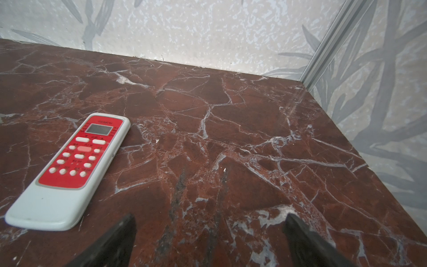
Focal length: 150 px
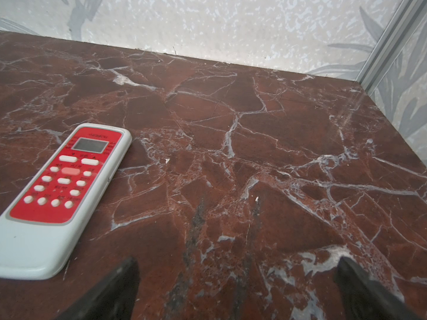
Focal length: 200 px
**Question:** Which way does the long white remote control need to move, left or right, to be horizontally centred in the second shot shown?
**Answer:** Right

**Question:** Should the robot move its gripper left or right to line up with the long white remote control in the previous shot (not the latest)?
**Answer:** Left

